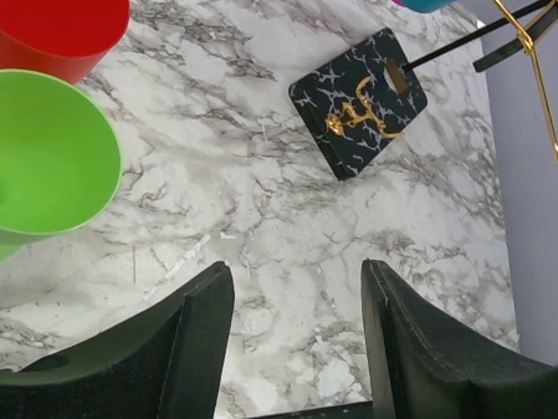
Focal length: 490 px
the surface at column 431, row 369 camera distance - 3 inches.
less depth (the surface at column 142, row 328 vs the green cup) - The surface at column 142, row 328.
